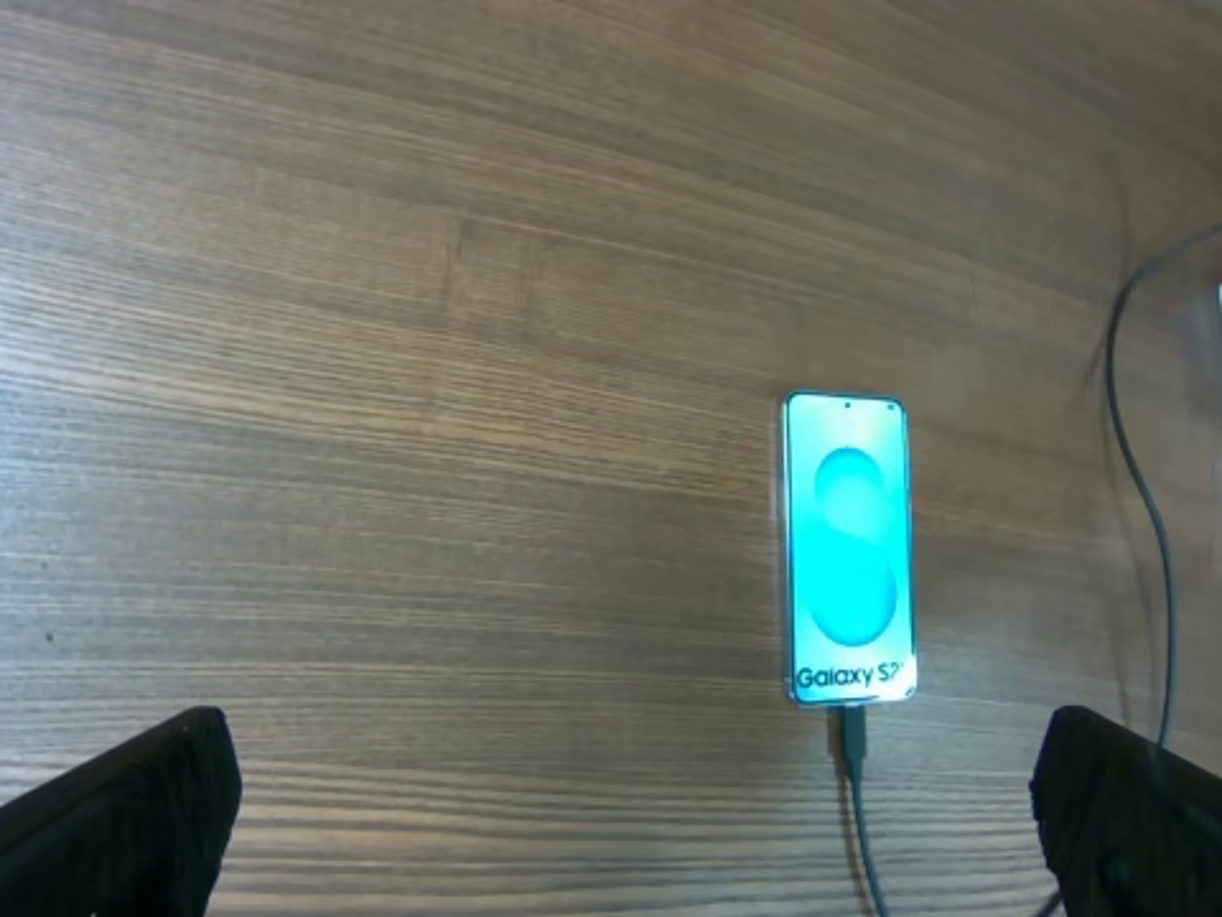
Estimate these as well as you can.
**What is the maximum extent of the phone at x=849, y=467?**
around 14.7 centimeters

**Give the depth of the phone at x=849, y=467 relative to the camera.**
around 39.9 centimeters

